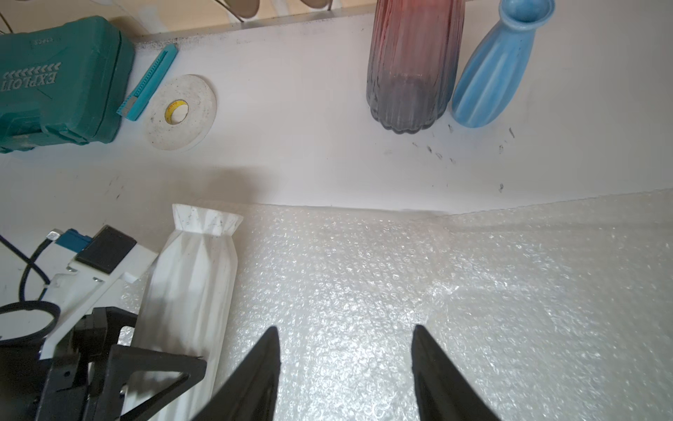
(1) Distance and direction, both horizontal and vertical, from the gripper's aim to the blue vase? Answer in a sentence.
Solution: Adjust 13.9cm right and 9.4cm up.
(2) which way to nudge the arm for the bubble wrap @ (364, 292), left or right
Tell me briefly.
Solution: Right!
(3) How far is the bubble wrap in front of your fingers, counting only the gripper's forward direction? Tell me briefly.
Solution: Close to 14.2cm.
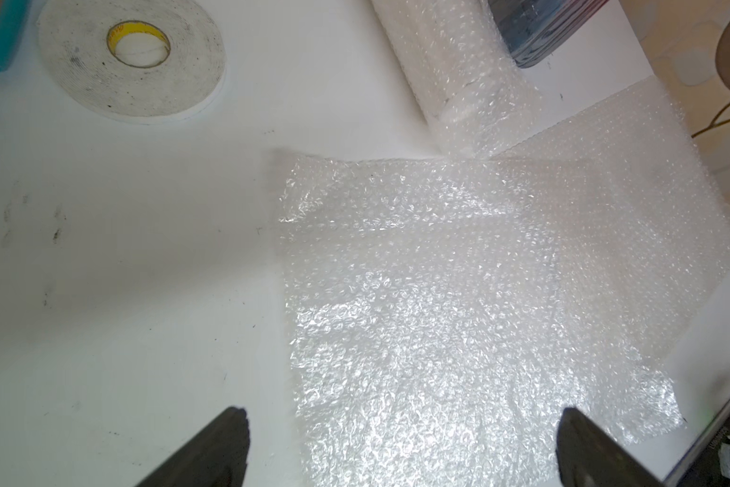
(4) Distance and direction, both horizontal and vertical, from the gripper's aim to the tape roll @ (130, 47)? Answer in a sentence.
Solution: Adjust 22.2cm left and 10.5cm up.
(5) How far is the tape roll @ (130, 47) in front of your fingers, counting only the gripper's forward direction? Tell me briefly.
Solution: Close to 23.5cm.
